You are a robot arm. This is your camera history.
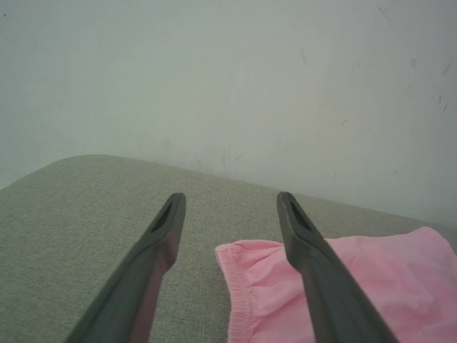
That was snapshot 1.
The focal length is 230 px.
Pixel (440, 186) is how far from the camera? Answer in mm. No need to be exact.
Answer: Estimated at 506 millimetres.
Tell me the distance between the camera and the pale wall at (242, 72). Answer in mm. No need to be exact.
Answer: Estimated at 472 millimetres.
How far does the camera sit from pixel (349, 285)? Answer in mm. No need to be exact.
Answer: I'd estimate 61 millimetres.
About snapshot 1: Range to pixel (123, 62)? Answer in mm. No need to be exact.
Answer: About 508 millimetres.
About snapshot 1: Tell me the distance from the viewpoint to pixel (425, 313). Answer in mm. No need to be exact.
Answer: Looks like 210 millimetres.
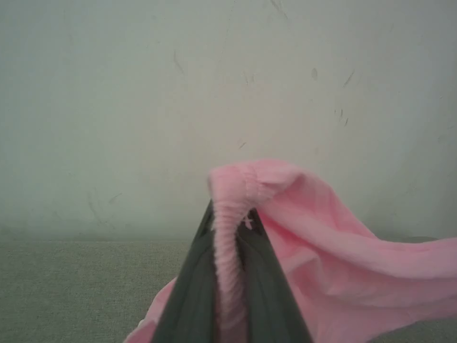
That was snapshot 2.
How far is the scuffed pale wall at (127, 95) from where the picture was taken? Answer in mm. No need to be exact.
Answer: Close to 329 millimetres.
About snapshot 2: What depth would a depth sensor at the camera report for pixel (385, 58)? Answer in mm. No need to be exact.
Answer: I'd estimate 346 millimetres.
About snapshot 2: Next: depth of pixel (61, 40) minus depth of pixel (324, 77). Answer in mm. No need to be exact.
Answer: -66 millimetres, approximately.
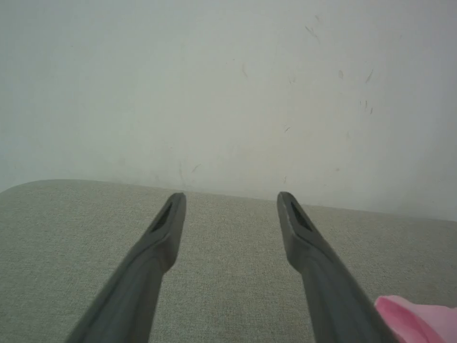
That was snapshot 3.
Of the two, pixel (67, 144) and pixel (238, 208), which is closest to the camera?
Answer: Closer: pixel (238, 208)
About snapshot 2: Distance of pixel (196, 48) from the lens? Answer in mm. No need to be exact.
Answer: Depth: 308 millimetres.
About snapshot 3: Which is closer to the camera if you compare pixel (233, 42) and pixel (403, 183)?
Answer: Pretty sure it's pixel (233, 42).
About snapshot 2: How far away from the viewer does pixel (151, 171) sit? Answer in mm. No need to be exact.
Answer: 400 millimetres or so.
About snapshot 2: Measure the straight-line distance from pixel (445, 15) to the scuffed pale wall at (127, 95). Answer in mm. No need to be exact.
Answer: Roughly 487 millimetres in a straight line.
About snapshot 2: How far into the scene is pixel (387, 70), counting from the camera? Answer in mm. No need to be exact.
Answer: I'd estimate 357 millimetres.
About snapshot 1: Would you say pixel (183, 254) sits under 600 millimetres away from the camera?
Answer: Yes.
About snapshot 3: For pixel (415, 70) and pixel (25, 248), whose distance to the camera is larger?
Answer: The farther one is pixel (415, 70).
